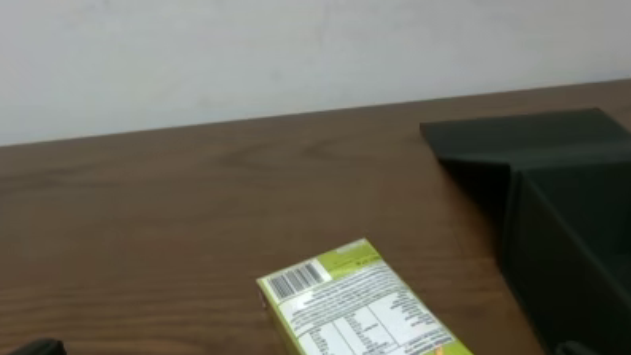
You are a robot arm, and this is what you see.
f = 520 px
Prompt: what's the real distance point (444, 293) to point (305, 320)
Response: 10.7 centimeters

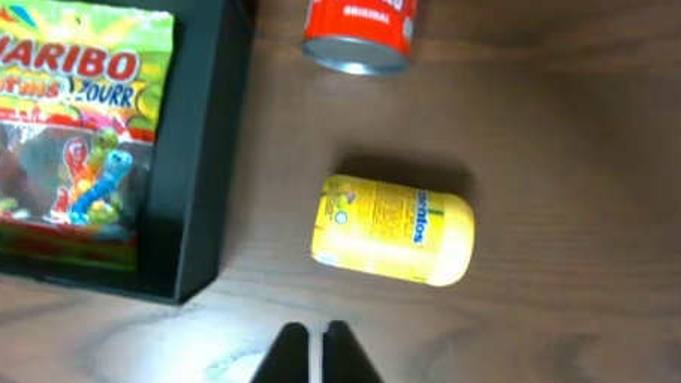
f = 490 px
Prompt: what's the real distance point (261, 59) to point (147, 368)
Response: 23.3 centimeters

